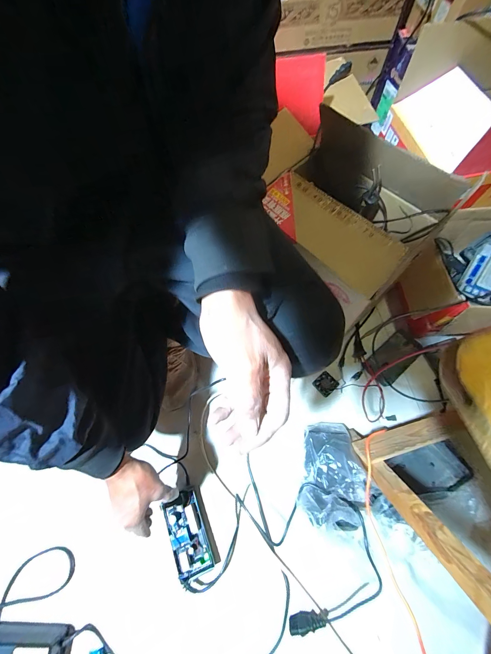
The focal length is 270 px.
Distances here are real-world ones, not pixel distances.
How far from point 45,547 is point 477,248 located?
1.190m

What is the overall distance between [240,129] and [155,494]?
48.8cm

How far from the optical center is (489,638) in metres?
0.499

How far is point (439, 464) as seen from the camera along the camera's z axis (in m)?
0.599

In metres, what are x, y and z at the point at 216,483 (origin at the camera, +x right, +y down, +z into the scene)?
(-0.065, 0.354, 0.613)

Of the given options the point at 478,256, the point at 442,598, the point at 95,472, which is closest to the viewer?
the point at 95,472

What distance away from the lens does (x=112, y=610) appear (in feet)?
1.758

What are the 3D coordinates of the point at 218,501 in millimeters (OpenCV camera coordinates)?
(-59, 385, 597)

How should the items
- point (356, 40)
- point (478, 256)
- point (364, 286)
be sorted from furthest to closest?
point (356, 40) > point (478, 256) > point (364, 286)

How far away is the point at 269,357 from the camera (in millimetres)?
240

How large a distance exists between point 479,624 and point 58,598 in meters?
0.804

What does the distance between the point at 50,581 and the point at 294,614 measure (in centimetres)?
48.4

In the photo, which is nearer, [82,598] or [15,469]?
[82,598]

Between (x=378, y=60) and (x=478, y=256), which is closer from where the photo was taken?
(x=478, y=256)

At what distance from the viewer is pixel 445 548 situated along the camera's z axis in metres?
0.367

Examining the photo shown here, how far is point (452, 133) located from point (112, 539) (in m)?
1.160

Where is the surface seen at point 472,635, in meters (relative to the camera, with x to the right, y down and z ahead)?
(0.424, 0.577, 0.504)

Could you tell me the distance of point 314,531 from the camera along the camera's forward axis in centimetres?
55.2

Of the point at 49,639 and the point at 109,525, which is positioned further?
the point at 109,525

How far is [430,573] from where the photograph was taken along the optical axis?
21.11 inches

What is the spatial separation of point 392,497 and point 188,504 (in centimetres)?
38.8

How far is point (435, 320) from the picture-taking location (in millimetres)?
650

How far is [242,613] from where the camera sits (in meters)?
0.529
